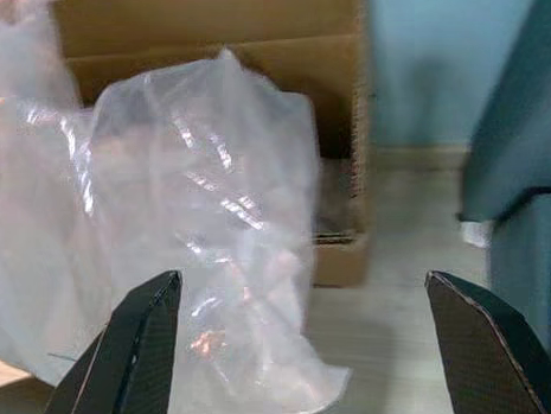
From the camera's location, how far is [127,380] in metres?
0.07

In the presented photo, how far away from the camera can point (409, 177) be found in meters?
0.80

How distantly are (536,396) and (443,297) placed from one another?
0.04 metres

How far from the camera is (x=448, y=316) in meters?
0.10

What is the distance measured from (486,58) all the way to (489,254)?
0.31m

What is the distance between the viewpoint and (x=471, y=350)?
3.51 inches

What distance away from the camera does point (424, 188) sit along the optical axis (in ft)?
2.58

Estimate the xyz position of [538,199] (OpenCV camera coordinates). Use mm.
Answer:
(296, -8, 546)

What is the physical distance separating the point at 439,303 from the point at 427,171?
0.72m

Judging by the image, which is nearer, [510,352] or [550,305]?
[510,352]

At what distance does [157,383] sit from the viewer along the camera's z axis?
8.4cm

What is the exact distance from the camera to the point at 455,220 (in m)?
0.77

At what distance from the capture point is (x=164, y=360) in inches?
3.54

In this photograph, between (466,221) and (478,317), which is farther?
(466,221)

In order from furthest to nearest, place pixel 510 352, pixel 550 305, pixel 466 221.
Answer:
pixel 466 221
pixel 550 305
pixel 510 352

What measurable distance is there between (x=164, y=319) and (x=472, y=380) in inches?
2.33

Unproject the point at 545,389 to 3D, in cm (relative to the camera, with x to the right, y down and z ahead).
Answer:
(4.0, 2.7, 7.1)
